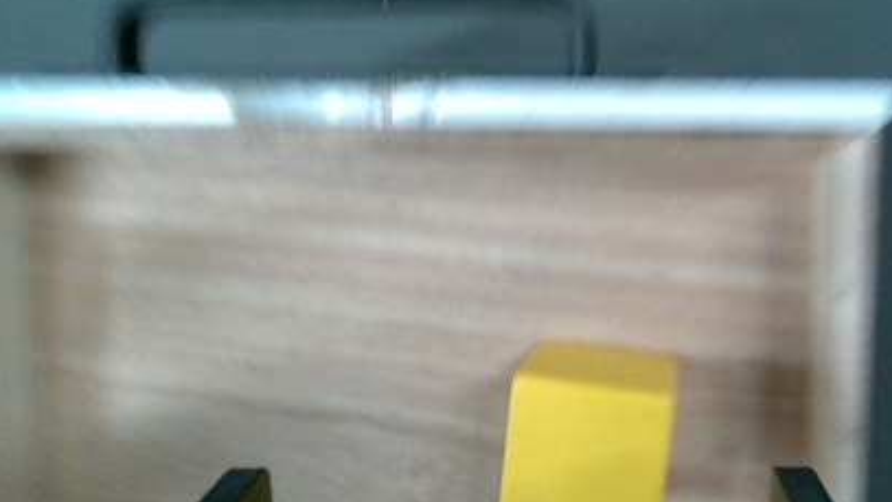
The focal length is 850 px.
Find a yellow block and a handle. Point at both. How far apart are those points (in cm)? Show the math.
Yellow block: pixel (590, 408), depth ≈ 26.8 cm
Handle: pixel (581, 58), depth ≈ 39.2 cm
Offset across the image ≈ 13.1 cm
Depth offset = 39.2 - 26.8 = 12.4 cm
Distance = √(offset across the image² + depth offset²) = √(13.1² + 12.4²) = 18.0 cm
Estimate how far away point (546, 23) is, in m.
0.391
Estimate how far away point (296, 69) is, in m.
0.410
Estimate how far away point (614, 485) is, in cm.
26.8
